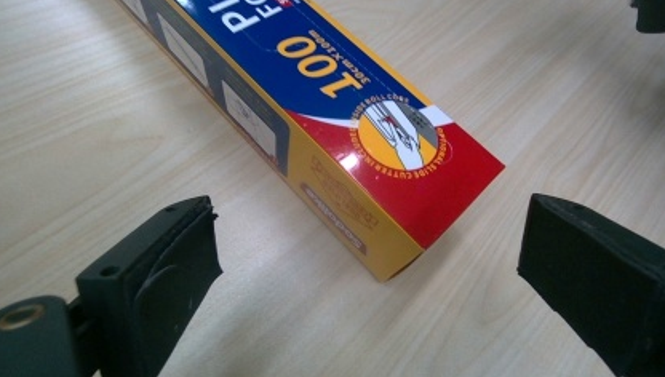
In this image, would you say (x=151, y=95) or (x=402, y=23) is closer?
(x=151, y=95)

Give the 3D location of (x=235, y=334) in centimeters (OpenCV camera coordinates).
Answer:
(-3.9, 5.9, 13.9)

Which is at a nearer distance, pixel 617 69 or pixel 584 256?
pixel 584 256

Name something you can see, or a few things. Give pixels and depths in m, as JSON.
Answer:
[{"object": "food wrap box", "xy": [347, 131], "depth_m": 0.127}]

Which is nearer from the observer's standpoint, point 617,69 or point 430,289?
point 430,289

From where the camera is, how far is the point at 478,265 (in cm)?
17.1

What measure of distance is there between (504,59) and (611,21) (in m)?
0.14

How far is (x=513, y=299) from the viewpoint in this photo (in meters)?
0.17

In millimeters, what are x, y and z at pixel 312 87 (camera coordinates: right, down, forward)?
(-8, -39, 134)

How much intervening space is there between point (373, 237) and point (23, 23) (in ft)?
0.72

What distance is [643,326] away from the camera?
0.06 m

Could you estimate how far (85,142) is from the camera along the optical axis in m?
0.16

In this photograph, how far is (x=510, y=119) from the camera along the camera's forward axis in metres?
0.22

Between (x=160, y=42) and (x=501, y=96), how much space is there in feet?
0.69

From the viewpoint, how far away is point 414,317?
155 millimetres

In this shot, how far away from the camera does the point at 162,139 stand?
171 millimetres

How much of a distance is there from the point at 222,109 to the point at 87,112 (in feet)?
0.22

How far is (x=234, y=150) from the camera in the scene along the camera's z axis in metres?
0.18
